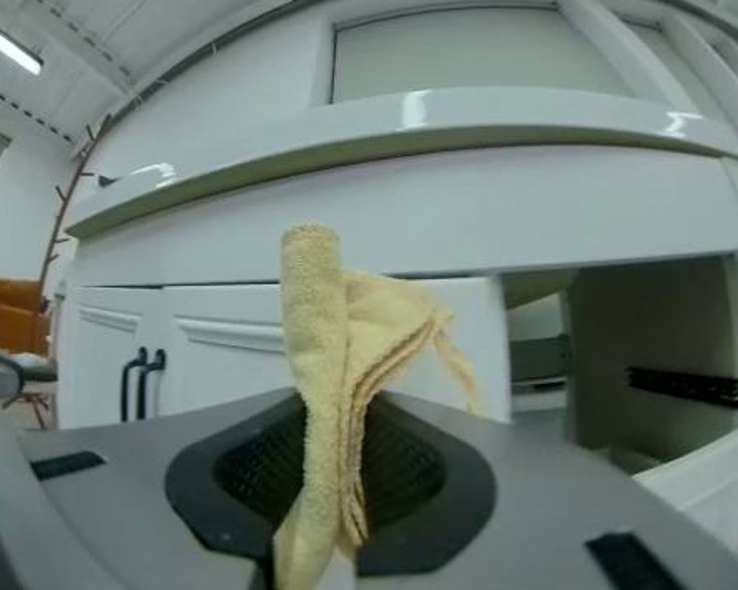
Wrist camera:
Question: Range to the spot at pixel (122, 143)?
1: 38.2 cm
2: 91.3 cm
3: 59.1 cm
4: 141.1 cm
Answer: 4: 141.1 cm

Question: Range to the spot at pixel (250, 341)?
1: 40.6 cm
2: 18.5 cm
Answer: 2: 18.5 cm

Question: Range to the spot at pixel (366, 401)?
1: 42.7 cm
2: 9.7 cm
3: 20.3 cm
4: 4.6 cm
Answer: 2: 9.7 cm

Question: Range to the spot at pixel (145, 173)?
1: 13.0 cm
2: 7.8 cm
3: 4.7 cm
4: 21.6 cm
Answer: 4: 21.6 cm

Question: Range to the spot at pixel (406, 168)?
1: 58.6 cm
2: 17.7 cm
3: 32.2 cm
4: 9.7 cm
Answer: 2: 17.7 cm

Question: Range to the spot at pixel (384, 471)?
1: 18.8 cm
2: 8.6 cm
3: 41.3 cm
Answer: 2: 8.6 cm

Question: So how far is the spot at pixel (122, 143) from the spot at pixel (406, 168)?
1: 289.1 cm
2: 46.8 cm
3: 157.5 cm
4: 85.8 cm
Answer: 1: 289.1 cm

